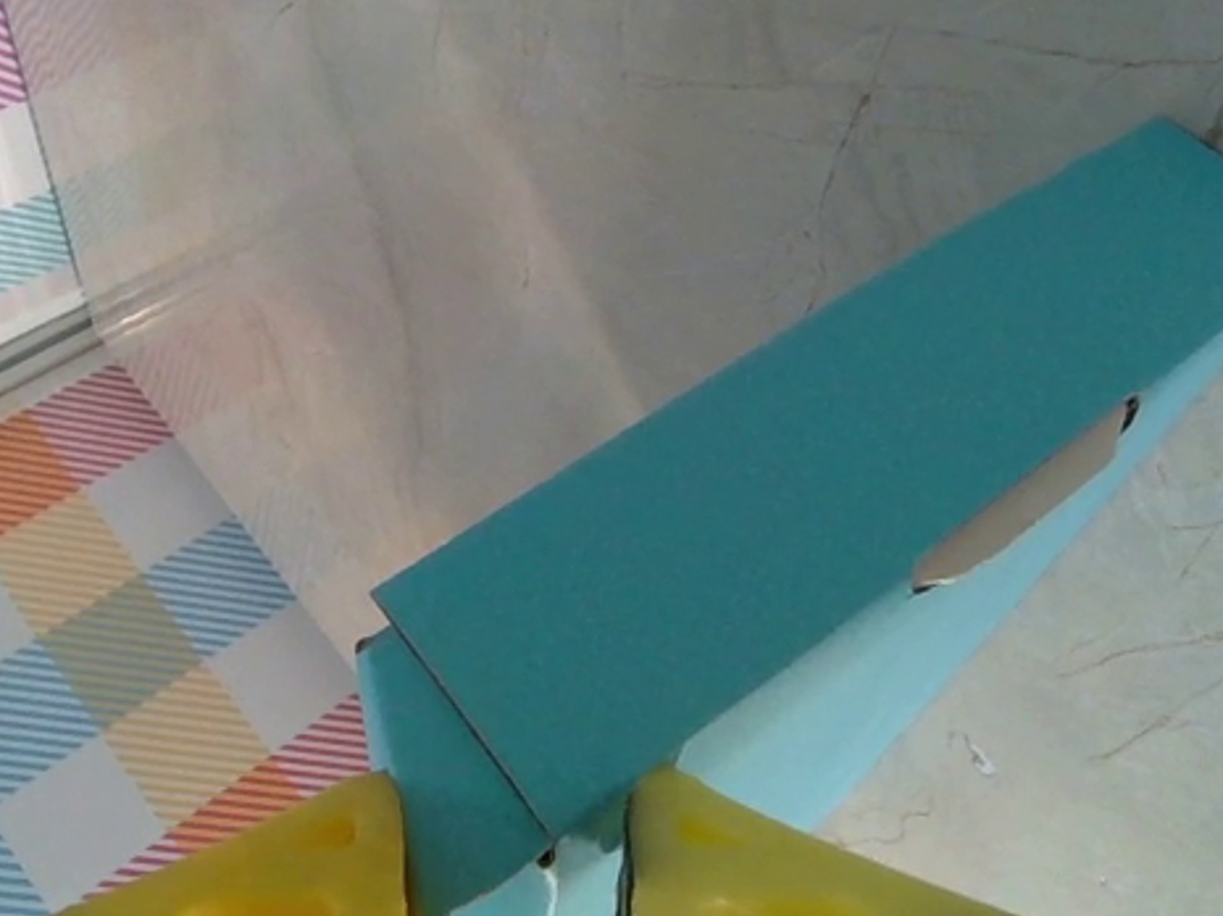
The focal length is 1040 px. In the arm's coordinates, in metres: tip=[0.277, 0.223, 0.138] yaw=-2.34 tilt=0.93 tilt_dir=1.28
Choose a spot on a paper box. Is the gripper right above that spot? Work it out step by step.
Paper box: pixel (698, 598)
Going straight down, the gripper lands at: (517, 833)
Gap right in the picture: about -0.003 m
Gap up in the picture: about 0.009 m
Picture right, in the arm's axes = (cos(yaw), sin(yaw)) = (cos(-2.34), sin(-2.34)) = (-0.696, -0.718)
Picture up, in the arm's axes = (-sin(yaw), cos(yaw)) = (0.718, -0.696)
Move = gap right * picture right + gap up * picture up = -0.003 * (-0.696, -0.718) + 0.009 * (0.718, -0.696) = (0.009, -0.004) m
Target = tip + move = (0.277, 0.223) + (0.009, -0.004) = (0.286, 0.219) m
Length of the move = sqrt(0.009^2 + (-0.004)^2) = 0.010 m
Lined up (within 0.02 m)? 0.010 < 0.02, so yes
